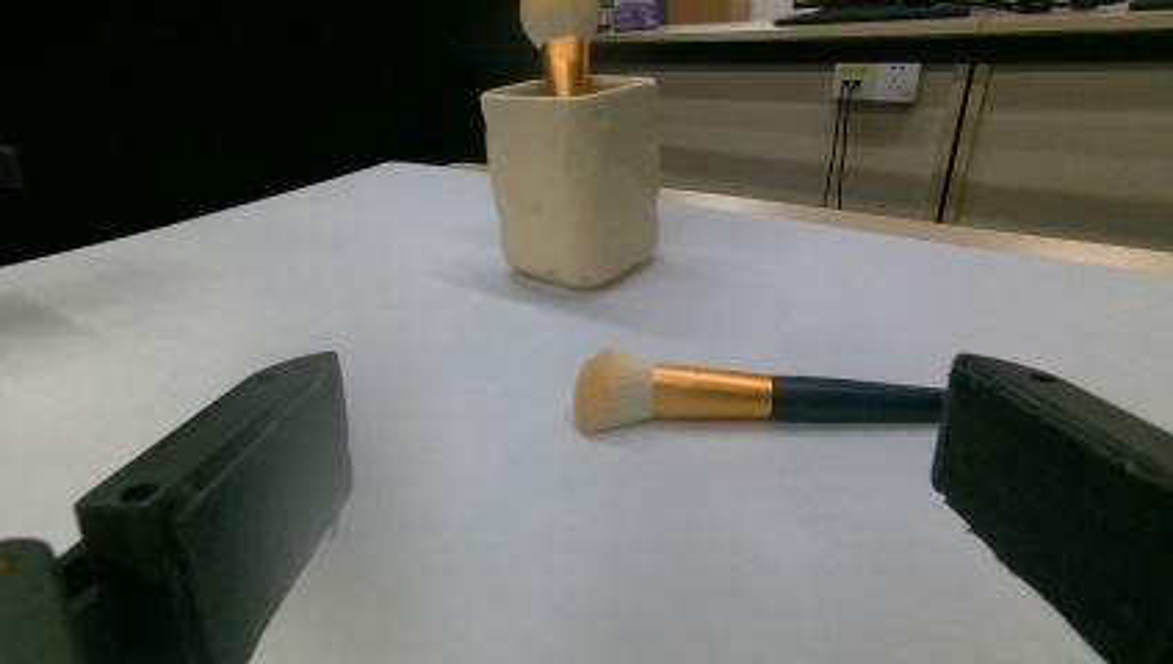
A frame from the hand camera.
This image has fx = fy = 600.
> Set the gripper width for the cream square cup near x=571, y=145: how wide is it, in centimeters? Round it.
9
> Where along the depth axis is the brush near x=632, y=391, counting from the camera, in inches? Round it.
9
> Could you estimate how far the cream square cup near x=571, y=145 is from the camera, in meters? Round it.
0.31
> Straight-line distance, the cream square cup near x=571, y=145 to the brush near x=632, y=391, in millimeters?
141
